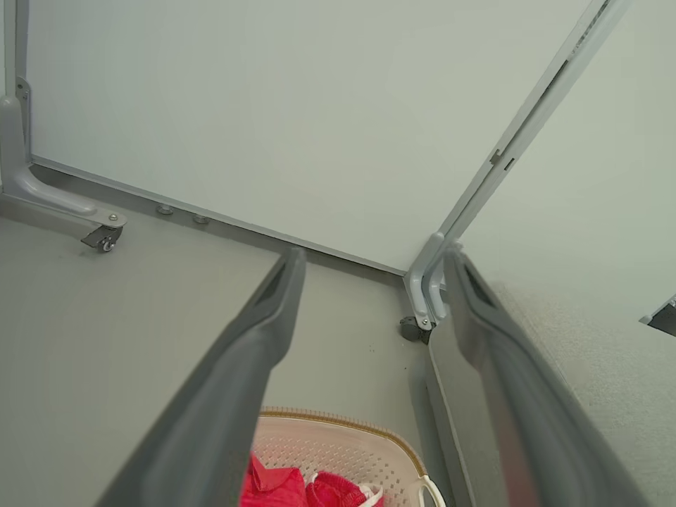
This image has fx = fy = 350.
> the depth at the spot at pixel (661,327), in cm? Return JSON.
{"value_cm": 123.3}
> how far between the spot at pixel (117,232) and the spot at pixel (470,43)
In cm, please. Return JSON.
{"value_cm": 80.8}
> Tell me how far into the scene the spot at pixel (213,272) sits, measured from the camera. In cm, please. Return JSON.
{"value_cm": 81.2}
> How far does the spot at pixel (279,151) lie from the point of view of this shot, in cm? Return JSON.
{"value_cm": 77.0}
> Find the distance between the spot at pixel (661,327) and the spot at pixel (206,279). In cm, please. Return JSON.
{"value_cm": 163.9}
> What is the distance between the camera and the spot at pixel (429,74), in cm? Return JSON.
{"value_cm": 69.0}
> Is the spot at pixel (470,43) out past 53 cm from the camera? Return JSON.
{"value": true}
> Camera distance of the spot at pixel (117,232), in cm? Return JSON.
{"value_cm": 71.8}
